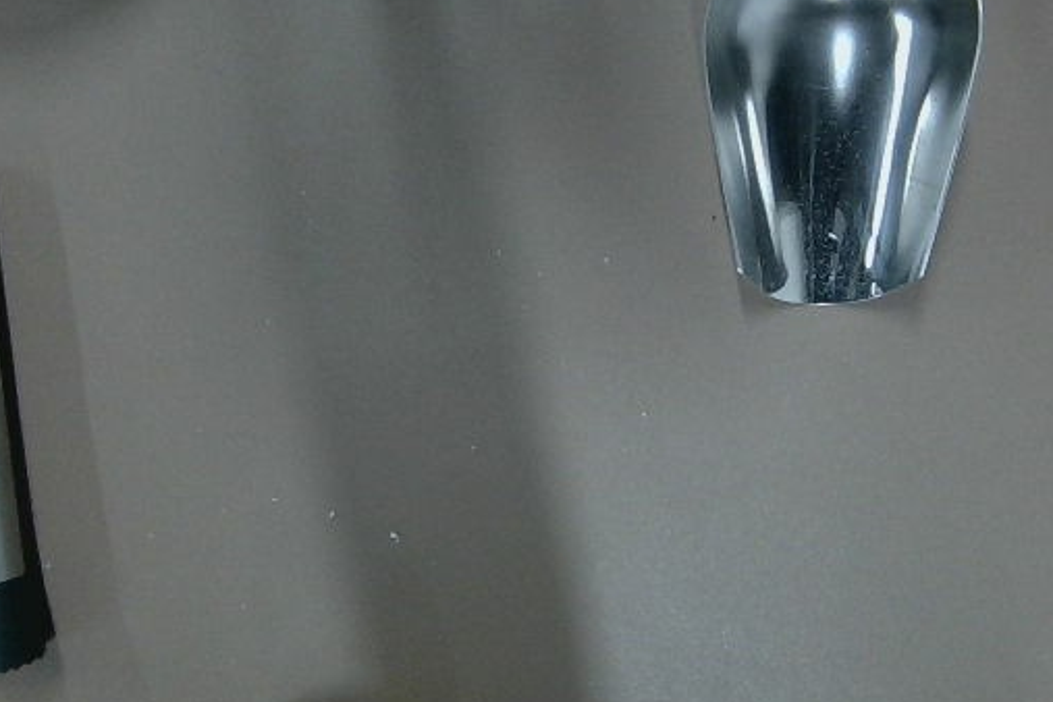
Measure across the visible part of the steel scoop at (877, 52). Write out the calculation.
Actual size ≈ 9.6 cm
Edge pixels: (705, 52), (979, 52)
Size in pixels = 979 − 705 = 274 px
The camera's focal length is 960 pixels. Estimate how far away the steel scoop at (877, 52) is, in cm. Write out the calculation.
Depth = focal length × actual size ÷ size in pixels = 960 × 9.6 ÷ 274 = 33.6 cm
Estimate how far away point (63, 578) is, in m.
0.40
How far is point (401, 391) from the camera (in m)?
0.39
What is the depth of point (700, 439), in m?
0.38
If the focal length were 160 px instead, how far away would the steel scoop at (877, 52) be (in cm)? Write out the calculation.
Depth = focal length × actual size ÷ size in pixels = 160 × 9.6 ÷ 274 = 5.6 cm
